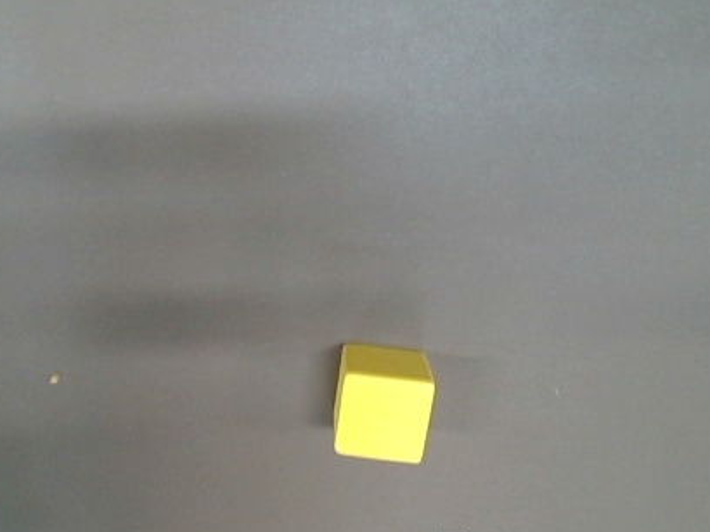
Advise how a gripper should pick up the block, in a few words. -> Grasp it by two opposite sides.
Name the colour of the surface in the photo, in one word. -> Grey
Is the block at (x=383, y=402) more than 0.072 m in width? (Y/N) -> N
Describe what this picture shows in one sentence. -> A single yellow block with slightly rounded edges sits on a plain dark grey surface, with soft shadows and a few tiny specks around it.
